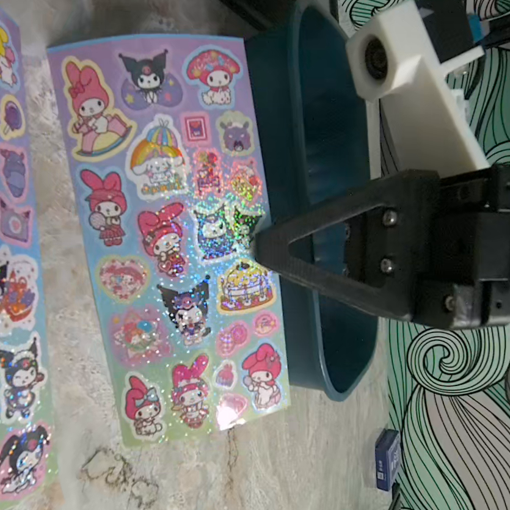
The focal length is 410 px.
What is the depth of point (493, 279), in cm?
18.5
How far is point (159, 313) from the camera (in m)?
0.189
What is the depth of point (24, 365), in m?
0.158
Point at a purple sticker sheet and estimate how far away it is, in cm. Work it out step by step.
Pixel: (153, 96)
Edge pixels: (85, 248), (265, 217)
Apparent size = sqrt((265 - 85)^2 + (248 - 217)^2) = 183 px
Real size ≈ 8.3 cm
Depth = focal length * real size / apparent size = 410 * 8.3 / 183 = 18.6 cm
